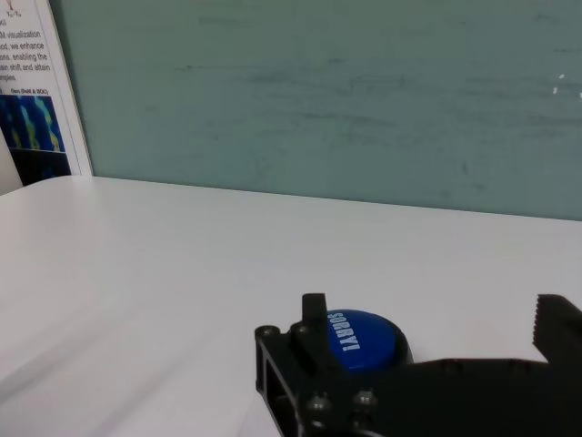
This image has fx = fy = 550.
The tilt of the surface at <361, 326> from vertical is 78 deg.
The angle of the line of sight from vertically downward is 68 deg.
